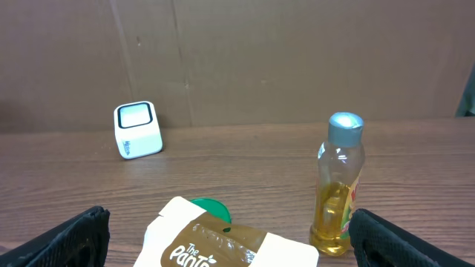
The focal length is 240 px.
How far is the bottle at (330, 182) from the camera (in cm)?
22.8
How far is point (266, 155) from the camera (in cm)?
49.2
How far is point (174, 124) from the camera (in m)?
0.657
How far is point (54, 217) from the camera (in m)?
0.369
